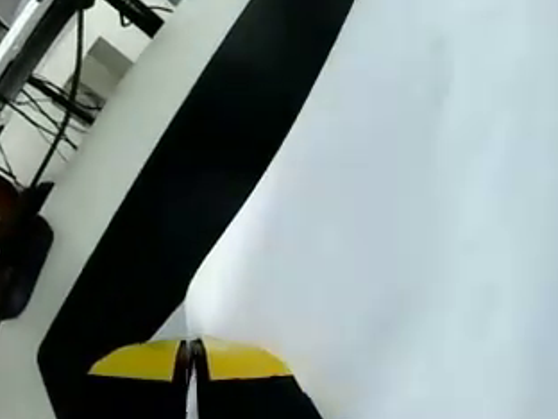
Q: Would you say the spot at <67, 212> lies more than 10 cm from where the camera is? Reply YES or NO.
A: YES
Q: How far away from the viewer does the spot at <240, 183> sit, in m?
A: Maybe 0.161 m.
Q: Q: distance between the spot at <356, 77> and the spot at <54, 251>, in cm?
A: The distance is about 24.9 cm.
